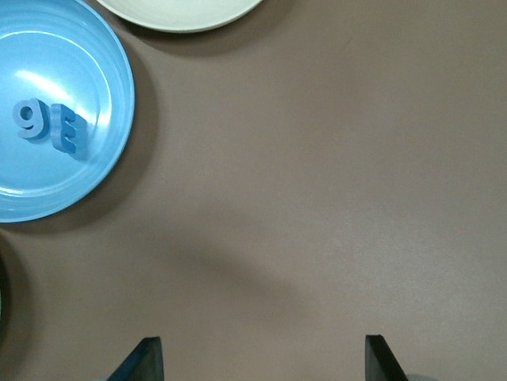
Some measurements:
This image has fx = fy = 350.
Could you work out how far sideways the hand needs to shift to line up with the blue plate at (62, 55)? Reply in plain English.
=> 184 millimetres to the left, roughly.
how much up/down does the arm need to go, in the gripper frame, to face the blue plate straight on
Reply in plain English.
=> Jog 183 millimetres up.
Given the gripper's current pointing direction, how far ahead of the fingertips is the blue plate? Reply in plain English.
=> Close to 159 millimetres.
